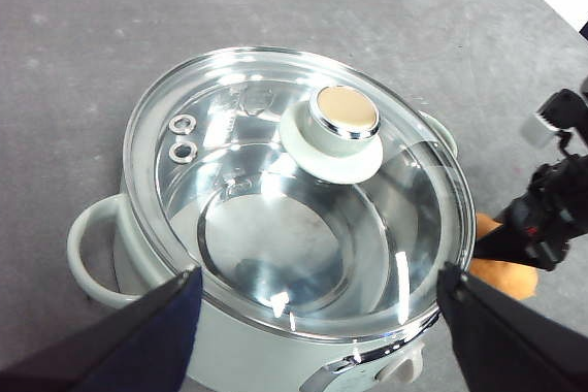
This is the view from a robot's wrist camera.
> Shifting the oval orange-brown potato which way, left or right in the camera view, would widen the horizontal gap between it and the lid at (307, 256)?
right
> Suppose the image is cut in two down the middle and only the left piece is saved. Is the oval orange-brown potato in the saved piece?
no
